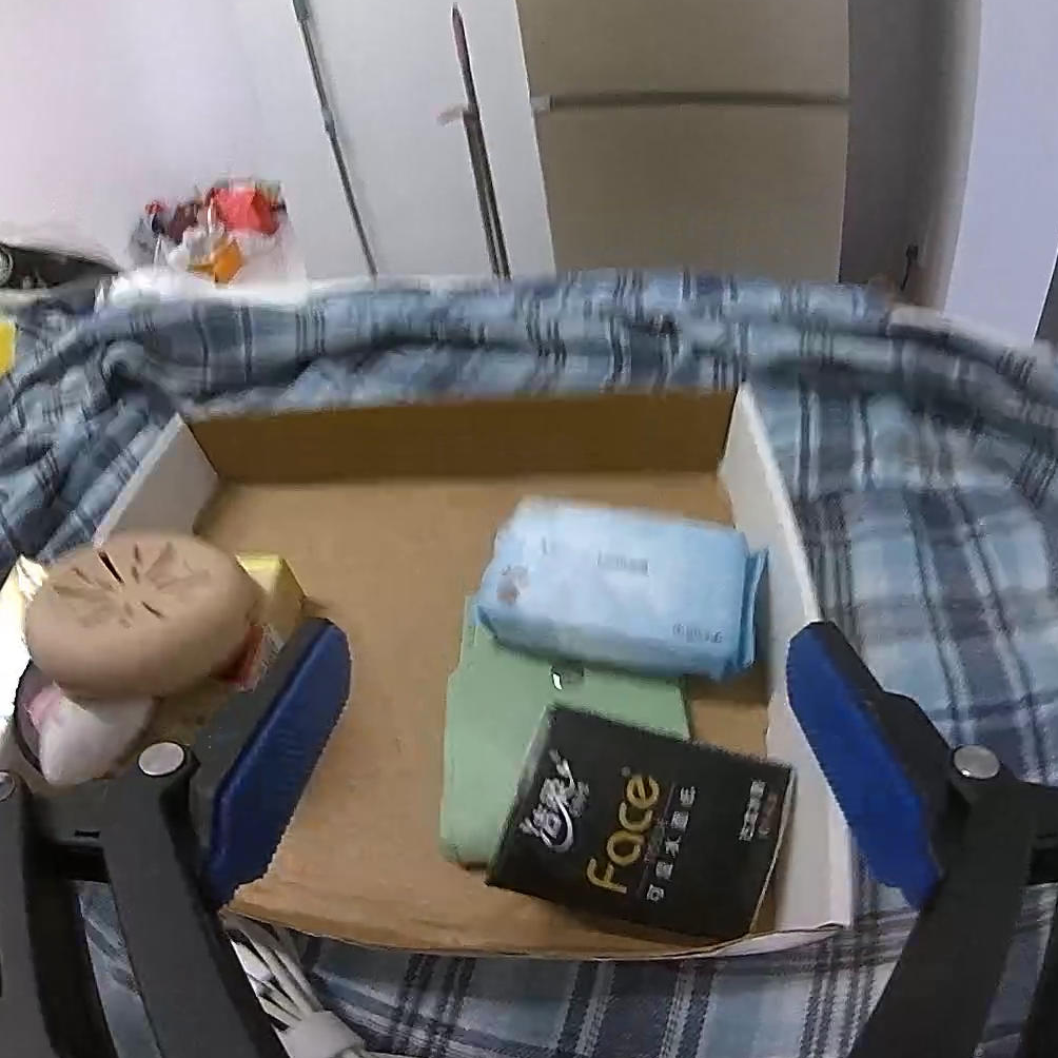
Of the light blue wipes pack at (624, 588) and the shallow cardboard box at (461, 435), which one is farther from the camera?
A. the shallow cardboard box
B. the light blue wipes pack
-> A
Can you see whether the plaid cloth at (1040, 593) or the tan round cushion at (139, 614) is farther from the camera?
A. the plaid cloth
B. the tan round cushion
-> A
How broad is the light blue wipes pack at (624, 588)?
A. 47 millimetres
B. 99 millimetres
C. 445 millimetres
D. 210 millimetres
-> A
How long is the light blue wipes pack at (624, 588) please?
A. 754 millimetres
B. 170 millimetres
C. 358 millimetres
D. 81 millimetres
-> D
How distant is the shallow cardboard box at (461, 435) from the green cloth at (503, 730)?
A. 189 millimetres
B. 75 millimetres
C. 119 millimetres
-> C
